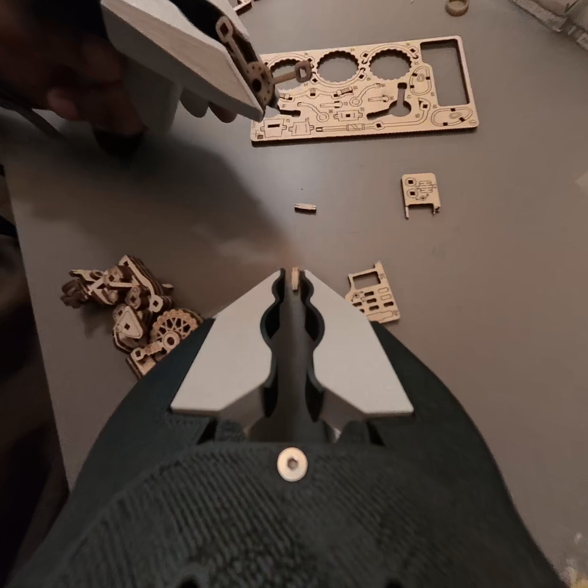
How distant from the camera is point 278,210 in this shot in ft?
0.57

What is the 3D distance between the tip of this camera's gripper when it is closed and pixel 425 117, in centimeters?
15.4

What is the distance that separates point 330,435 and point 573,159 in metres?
0.24

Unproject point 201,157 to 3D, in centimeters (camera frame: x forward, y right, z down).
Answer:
(19.3, -7.2, -10.7)

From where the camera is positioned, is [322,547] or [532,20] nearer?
[322,547]

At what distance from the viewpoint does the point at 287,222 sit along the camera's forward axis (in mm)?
172

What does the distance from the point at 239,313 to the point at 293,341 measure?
0.06 metres

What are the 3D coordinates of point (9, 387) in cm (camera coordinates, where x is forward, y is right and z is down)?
(16.3, -18.8, 6.2)

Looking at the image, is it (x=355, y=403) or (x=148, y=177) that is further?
(x=148, y=177)

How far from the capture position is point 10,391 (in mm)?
163

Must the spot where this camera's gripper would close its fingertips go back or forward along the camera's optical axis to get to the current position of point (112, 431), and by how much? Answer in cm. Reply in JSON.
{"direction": "back", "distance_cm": 9.4}

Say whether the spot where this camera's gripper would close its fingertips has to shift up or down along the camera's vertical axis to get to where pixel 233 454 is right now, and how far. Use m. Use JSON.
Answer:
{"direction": "down", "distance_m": 0.048}

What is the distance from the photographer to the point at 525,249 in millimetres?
153

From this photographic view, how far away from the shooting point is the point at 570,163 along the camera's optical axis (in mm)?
165

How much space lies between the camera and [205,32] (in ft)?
0.38

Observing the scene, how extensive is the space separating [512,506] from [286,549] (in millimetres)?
44

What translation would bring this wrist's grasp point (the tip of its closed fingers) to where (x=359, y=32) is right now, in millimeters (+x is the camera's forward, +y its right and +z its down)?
(60, 56, -211)

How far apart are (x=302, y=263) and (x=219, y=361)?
3.94 inches

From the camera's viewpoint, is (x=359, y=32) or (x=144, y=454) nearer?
(x=144, y=454)

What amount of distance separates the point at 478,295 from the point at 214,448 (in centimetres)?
16.3

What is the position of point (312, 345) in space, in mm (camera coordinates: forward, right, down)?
(149, 11, 31)

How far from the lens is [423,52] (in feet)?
0.66

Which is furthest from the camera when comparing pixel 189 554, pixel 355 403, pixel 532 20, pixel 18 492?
pixel 532 20

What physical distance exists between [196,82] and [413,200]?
0.14 meters

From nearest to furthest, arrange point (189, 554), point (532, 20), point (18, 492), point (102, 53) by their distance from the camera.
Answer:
point (189, 554) < point (102, 53) < point (18, 492) < point (532, 20)

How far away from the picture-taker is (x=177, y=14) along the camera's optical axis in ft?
0.33

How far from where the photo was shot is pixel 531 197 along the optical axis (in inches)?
6.35
